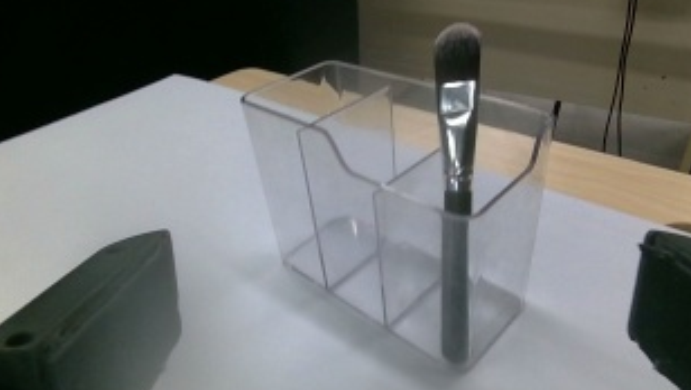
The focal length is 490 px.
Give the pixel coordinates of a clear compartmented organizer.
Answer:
(335, 173)

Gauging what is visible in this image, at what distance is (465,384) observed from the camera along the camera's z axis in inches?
7.95

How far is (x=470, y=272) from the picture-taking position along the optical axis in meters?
0.17

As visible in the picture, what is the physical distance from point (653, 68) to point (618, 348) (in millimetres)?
1235

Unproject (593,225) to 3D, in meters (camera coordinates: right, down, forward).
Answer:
(0.144, 0.018, 0.277)

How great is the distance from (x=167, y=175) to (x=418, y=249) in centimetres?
26.4

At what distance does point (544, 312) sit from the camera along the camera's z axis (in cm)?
22.9

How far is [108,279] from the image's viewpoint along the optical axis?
7.2 centimetres

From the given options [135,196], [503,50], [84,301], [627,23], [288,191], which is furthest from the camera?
[503,50]

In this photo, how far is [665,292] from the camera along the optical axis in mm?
76

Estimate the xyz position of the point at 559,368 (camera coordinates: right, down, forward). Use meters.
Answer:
(0.092, 0.075, 0.202)

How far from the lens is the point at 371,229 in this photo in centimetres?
19.9

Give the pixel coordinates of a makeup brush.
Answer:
[456,207]

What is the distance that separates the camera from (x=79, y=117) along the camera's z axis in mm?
509

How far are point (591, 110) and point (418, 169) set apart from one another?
1.57m

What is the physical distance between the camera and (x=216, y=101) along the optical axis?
501 mm

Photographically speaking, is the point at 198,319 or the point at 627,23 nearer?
the point at 198,319

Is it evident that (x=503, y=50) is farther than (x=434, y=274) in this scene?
Yes

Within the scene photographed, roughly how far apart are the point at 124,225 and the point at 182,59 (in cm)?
70.0
